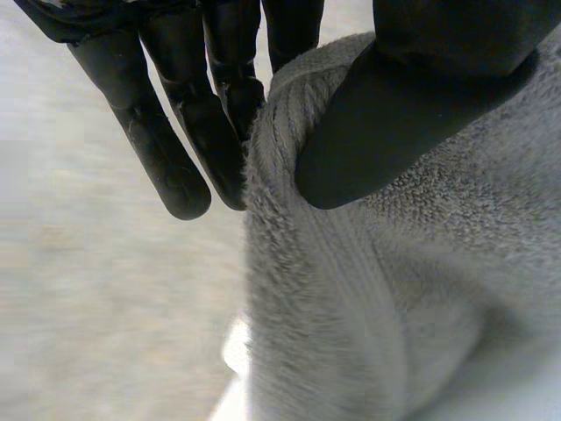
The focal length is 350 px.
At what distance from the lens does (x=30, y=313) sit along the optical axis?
53.4 cm

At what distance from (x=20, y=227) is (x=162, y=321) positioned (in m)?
0.274

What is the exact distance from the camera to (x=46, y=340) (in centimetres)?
53.9

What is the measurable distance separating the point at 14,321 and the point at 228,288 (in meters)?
0.342

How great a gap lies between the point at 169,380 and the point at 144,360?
2.33 inches

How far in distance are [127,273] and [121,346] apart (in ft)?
0.403

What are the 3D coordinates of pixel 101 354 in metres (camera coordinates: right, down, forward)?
(-0.300, 0.236, 0.569)

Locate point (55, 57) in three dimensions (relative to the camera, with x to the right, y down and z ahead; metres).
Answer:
(-0.390, -0.270, 0.589)

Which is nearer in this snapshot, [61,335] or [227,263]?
[61,335]

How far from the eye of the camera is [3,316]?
51.9cm

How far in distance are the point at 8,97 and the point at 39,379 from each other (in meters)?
0.451

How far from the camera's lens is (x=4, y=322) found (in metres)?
0.519

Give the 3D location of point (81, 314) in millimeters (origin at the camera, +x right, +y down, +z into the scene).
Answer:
(-331, 167, 563)

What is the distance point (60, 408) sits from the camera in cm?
53.7

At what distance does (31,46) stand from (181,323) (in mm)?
540

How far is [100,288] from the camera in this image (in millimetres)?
580

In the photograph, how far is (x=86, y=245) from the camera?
57.9 cm

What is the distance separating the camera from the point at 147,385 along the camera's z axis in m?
0.592

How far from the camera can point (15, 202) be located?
542 mm

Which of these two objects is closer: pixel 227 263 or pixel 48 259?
pixel 48 259
